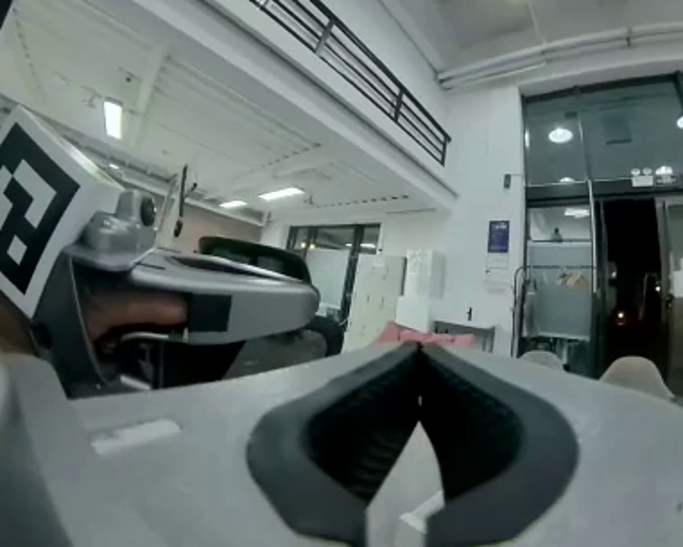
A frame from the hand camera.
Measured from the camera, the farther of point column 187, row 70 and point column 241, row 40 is point column 187, row 70.
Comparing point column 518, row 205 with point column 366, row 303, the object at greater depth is point column 366, row 303.
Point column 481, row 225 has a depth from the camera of 3.59 metres.
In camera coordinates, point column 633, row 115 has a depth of 2.02 metres.
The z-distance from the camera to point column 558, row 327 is 2.89 metres.
